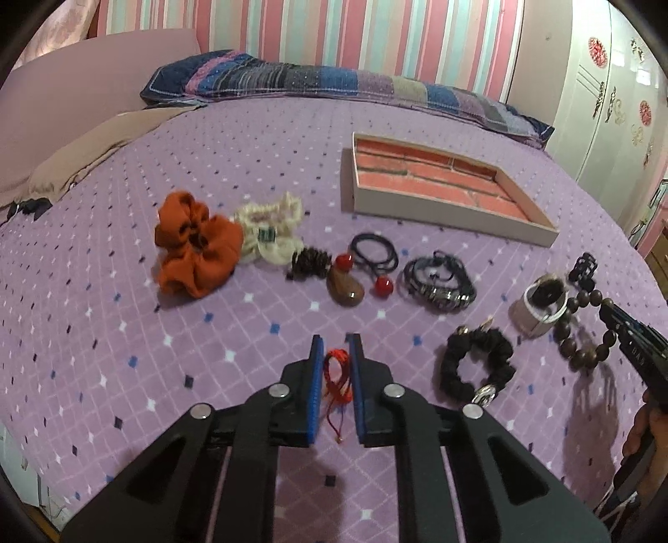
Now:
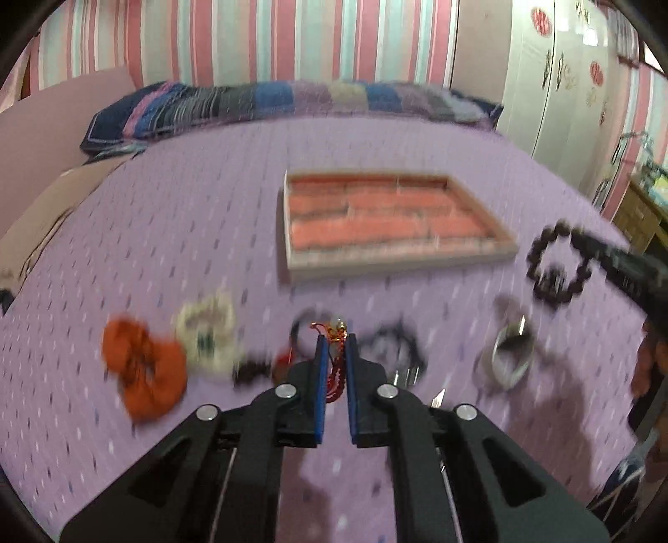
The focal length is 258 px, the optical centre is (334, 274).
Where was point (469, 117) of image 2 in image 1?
[521, 132]
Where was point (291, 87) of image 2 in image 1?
[356, 73]
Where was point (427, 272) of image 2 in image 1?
[475, 230]
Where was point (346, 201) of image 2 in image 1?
[405, 167]
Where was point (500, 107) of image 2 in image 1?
[551, 128]
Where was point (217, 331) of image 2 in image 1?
[284, 221]
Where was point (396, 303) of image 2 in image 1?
[448, 244]
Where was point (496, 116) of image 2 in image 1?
[546, 137]
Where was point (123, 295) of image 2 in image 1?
hidden
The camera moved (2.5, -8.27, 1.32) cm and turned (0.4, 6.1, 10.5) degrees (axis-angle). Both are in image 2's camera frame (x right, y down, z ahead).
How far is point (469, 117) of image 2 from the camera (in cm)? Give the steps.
Same point in image 1: (521, 132)
Lens distortion: too large to triangulate
Depth by eye ~ 105.9 cm
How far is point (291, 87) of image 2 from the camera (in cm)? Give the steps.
Same point in image 1: (356, 73)
Lens distortion: too large to triangulate
Depth by eye ~ 90.6 cm
